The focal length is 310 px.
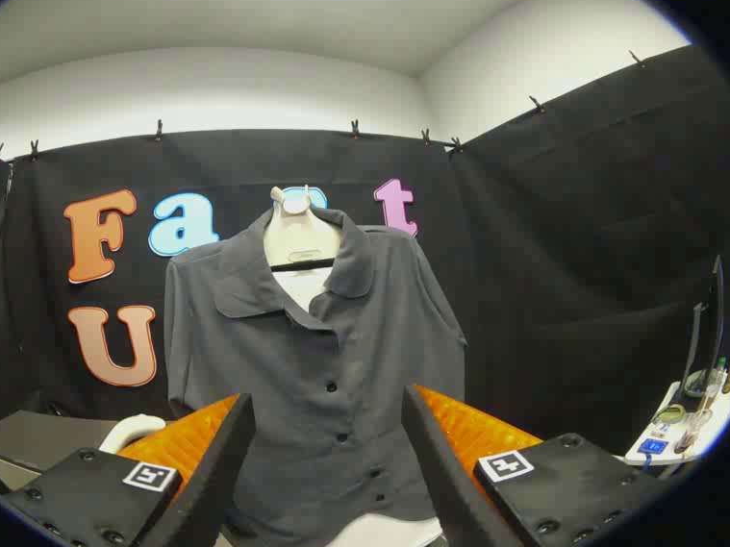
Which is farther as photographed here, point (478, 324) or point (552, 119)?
point (478, 324)

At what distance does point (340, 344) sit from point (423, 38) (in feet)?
8.372

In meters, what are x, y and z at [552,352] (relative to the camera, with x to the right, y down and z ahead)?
(0.773, 0.364, 1.082)

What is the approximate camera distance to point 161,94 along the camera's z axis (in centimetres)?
126.1

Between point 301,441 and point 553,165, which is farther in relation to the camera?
point 553,165

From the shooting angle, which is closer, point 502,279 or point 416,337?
point 416,337

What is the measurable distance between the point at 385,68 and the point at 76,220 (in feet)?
8.099

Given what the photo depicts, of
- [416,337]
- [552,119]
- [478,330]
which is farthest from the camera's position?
[478,330]

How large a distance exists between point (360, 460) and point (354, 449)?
0.027 meters

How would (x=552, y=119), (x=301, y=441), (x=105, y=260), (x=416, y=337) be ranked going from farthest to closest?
(x=552, y=119), (x=105, y=260), (x=416, y=337), (x=301, y=441)

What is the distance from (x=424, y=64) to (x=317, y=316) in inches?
104.80

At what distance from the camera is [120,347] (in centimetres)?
82.7

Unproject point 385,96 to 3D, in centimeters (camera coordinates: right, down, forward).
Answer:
(19.1, -146.7, 195.3)

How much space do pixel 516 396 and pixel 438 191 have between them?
1158mm

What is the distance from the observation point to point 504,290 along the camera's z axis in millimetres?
1316

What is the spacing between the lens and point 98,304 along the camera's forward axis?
2.676 ft

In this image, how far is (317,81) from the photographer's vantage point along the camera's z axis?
173.7cm

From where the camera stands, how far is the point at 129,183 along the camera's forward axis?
0.923m

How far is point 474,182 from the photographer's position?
144.7cm

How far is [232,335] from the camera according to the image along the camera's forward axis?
390 mm

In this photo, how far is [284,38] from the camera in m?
1.587

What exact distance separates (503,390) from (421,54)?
267.8 centimetres

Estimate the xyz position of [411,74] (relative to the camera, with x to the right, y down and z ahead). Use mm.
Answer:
(462, -1928, 2158)
